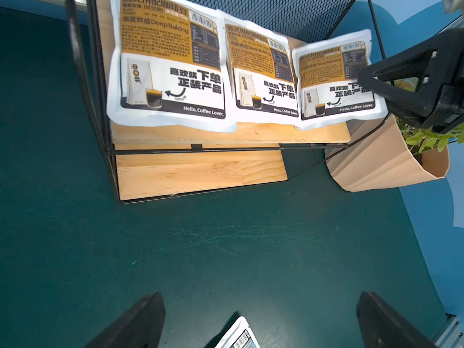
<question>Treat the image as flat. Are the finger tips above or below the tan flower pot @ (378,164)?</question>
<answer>below</answer>
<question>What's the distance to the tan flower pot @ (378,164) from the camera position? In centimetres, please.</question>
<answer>38.0 cm</answer>
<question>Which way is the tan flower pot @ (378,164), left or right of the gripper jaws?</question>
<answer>right</answer>
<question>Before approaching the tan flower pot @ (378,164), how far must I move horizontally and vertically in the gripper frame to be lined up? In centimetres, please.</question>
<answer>right 21.5 cm, down 7.5 cm</answer>
